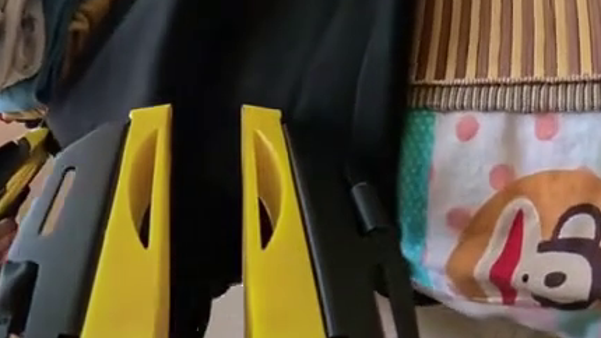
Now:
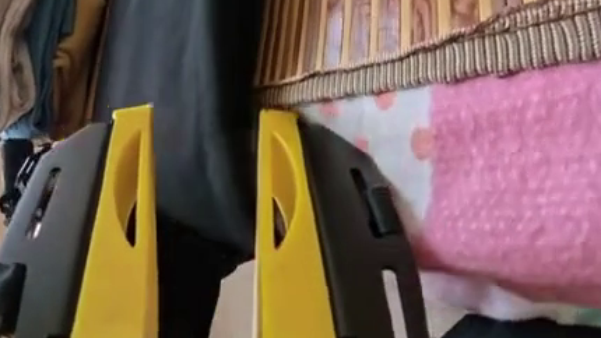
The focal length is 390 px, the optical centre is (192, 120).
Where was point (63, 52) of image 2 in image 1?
[84, 15]
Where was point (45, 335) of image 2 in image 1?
on the gripper
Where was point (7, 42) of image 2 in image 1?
out of view
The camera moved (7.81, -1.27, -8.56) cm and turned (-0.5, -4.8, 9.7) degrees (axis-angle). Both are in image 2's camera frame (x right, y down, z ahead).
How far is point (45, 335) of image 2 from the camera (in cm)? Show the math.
Match in image 1: it moves with the camera, so can't triangulate
Depth ≈ 6.1 cm
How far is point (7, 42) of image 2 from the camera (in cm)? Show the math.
Match in image 1: out of view, so can't triangulate
Depth ≈ 51.2 cm
